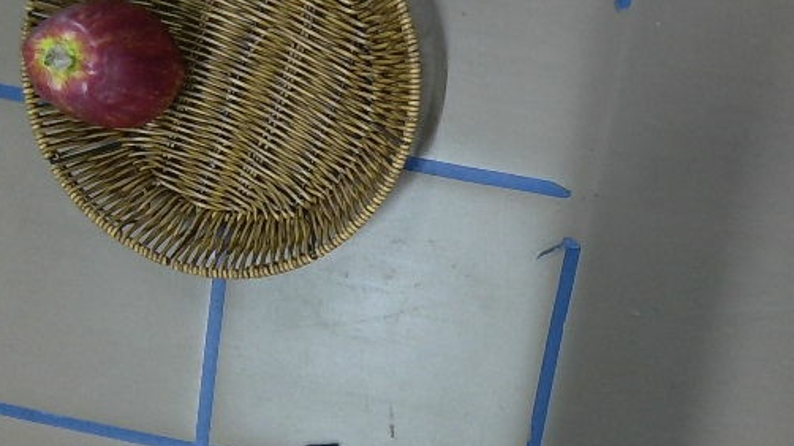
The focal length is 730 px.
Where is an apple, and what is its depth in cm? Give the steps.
Location: (102, 59)
Endpoints: (42, 97), (168, 34)
Size in the image = √((168 − 42)² + (97 − 34)²) = 141 px
Real size ≈ 7.8 cm
Distance from the camera = focal length × real size / size in the image = 730 × 7.8 / 141 = 40.4 cm
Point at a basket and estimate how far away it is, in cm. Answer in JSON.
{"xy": [282, 144], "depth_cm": 48.7}
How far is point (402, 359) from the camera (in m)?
0.52
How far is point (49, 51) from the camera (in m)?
0.40
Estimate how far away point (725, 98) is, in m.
0.47
